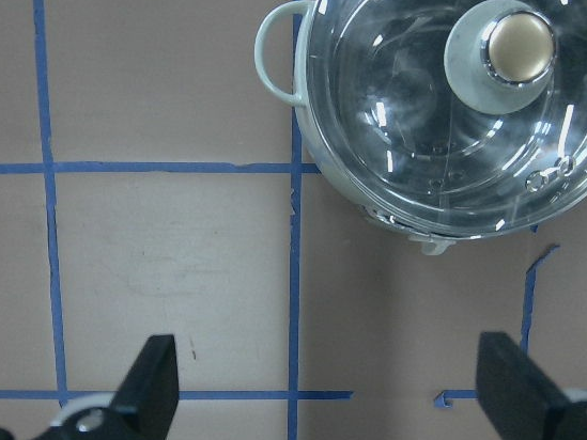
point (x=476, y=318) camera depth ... 19.8 inches
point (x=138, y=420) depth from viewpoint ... 4.1 inches
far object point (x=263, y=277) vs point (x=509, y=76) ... point (x=263, y=277)
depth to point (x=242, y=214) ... 19.3 inches
